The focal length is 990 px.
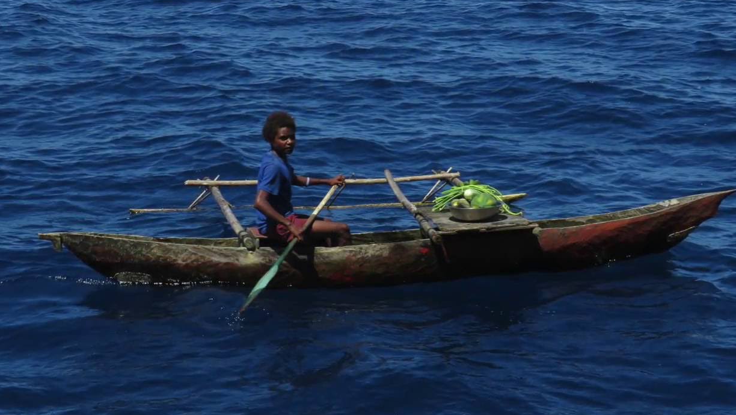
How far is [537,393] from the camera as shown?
7321 mm

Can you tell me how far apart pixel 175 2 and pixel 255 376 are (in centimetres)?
1615

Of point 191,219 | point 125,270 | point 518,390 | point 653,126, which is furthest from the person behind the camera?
point 653,126

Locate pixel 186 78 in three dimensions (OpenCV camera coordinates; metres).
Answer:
(-3.13, -2.22, 16.95)

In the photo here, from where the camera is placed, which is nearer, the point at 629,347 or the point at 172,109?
the point at 629,347

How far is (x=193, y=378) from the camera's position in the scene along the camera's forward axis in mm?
7544

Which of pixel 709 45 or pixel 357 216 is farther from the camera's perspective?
pixel 709 45

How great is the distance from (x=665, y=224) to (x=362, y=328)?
319 cm

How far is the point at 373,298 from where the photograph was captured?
9.08 metres

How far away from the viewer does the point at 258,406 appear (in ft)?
23.4

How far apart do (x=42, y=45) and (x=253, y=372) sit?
12.9 metres

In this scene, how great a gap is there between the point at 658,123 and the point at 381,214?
5.09 metres

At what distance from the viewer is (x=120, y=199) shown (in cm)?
1195

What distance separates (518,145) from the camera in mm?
13829

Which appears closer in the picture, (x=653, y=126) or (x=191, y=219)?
(x=191, y=219)

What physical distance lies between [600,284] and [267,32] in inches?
467

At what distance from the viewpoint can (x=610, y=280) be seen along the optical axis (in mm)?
9357

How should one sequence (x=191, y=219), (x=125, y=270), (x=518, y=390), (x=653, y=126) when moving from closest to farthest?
(x=518, y=390) → (x=125, y=270) → (x=191, y=219) → (x=653, y=126)

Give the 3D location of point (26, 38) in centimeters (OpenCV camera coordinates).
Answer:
(-664, -328, 1913)

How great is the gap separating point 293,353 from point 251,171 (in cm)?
525

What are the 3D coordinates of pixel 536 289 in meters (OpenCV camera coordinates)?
(1.58, 0.77, 9.23)

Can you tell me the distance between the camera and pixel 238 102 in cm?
1576

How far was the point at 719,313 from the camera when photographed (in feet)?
28.8
